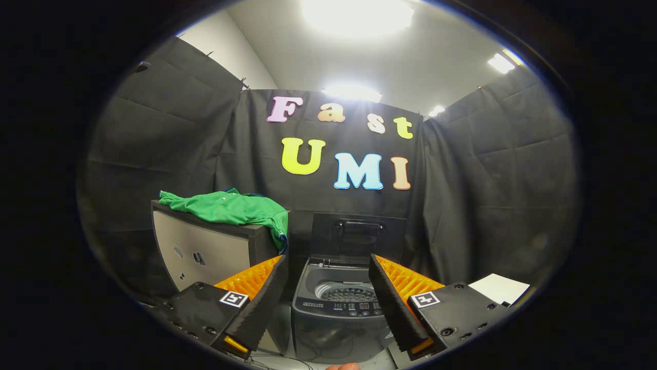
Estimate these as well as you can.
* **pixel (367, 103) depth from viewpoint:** 135 cm
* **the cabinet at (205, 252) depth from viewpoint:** 28 cm
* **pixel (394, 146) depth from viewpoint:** 130 cm
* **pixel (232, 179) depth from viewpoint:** 103 cm
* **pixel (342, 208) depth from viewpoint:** 117 cm
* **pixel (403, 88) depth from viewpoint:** 220 cm
